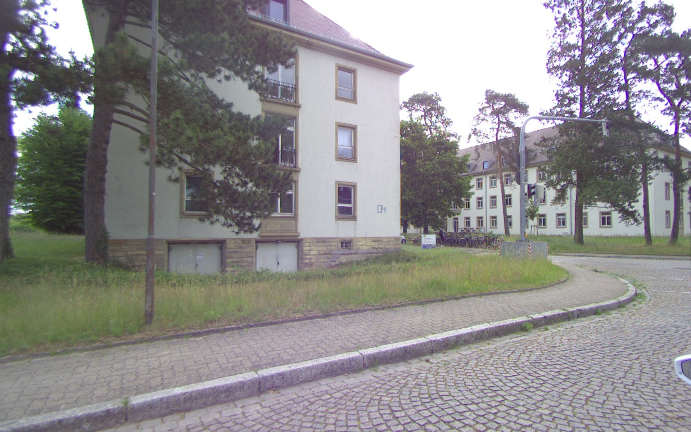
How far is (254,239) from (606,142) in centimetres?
2774

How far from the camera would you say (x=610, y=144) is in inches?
977

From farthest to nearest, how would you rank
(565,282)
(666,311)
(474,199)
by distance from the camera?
(474,199) → (565,282) → (666,311)

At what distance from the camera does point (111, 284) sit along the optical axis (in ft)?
21.9

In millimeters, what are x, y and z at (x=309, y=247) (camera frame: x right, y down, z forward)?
(-2217, 1578, 20213)

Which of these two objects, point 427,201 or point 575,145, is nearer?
point 575,145

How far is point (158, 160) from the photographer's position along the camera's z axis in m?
8.76

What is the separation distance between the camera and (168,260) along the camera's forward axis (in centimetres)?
1691

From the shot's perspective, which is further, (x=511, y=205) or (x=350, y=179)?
(x=511, y=205)

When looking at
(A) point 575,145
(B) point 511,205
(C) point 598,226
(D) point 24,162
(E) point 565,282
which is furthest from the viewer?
(B) point 511,205

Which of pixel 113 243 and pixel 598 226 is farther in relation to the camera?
pixel 598 226

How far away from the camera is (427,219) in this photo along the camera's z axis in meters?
37.0

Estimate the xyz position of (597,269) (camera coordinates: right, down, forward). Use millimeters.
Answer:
(9589, 1882, 13642)

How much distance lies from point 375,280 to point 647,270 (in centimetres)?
1217

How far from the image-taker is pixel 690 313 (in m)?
6.45

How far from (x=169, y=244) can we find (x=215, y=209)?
8.45m

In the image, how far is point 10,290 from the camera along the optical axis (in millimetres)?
6745

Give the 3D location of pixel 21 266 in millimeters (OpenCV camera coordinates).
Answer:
(-8523, 1196, 9245)

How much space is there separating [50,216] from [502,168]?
2538 inches

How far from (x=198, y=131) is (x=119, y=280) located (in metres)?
3.87

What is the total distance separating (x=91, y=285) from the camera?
6.61 meters

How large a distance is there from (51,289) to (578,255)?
77.0 ft

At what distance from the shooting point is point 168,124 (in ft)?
24.7
